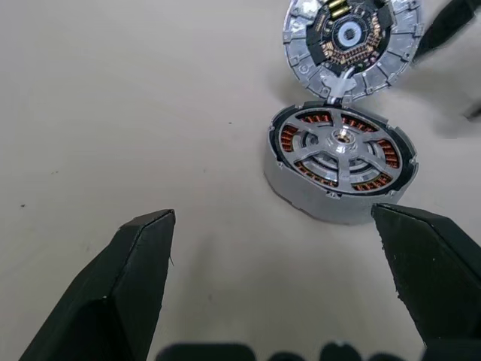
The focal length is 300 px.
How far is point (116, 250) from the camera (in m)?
0.07
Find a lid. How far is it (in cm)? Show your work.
Location: (349, 48)
Endpoints: (285, 52), (415, 52)
Span in pixels = 415 − 285 = 130 px
Physical span ≈ 8.5 cm
Depth = focal length × physical span ÷ span in pixels = 300 × 8.5 ÷ 130 = 19.6 cm
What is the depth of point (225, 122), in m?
0.22
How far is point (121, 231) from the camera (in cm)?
7.8
